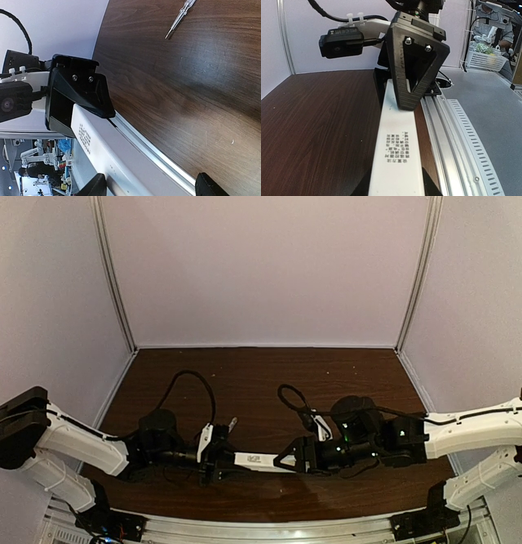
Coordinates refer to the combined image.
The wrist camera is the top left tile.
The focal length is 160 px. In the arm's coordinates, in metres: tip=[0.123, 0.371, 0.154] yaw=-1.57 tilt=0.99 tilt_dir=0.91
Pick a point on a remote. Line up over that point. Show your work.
Remote: pixel (117, 158)
Where the gripper would land: (151, 182)
Error right in the image ≈ -0.006 m
Error up in the image ≈ 0.019 m
Image right, in the arm's axes = (cos(yaw), sin(yaw)) = (cos(-1.57), sin(-1.57)) = (0.001, -1.000)
Image up, in the arm's axes = (-sin(yaw), cos(yaw)) = (1.000, 0.001)
Move = error right * image right + error up * image up = -0.006 * (0.001, -1.000) + 0.019 * (1.000, 0.001) = (0.019, 0.006) m
Target = tip + move = (0.123, 0.371) + (0.019, 0.006) = (0.142, 0.377) m
Distance to move = sqrt(0.019^2 + 0.006^2) = 0.01992 m
Already lined up (within 0.02 m)? 0.01992 < 0.02, so yes
